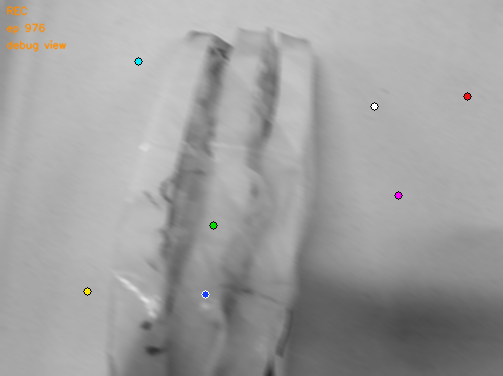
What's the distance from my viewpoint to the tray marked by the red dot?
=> About 8.0 in.
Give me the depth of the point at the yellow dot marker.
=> About 8.6 in.
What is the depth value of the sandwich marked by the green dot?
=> About 4.8 in.
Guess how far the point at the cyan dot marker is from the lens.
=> About 8.4 in.
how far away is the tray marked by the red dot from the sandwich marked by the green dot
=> About 4.9 in.
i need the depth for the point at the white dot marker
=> About 8.1 in.
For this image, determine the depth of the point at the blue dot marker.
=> About 4.6 in.
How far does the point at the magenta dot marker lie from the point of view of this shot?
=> About 8.1 in.
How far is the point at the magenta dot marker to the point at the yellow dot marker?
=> About 4.8 in.
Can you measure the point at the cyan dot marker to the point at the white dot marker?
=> About 3.6 in.
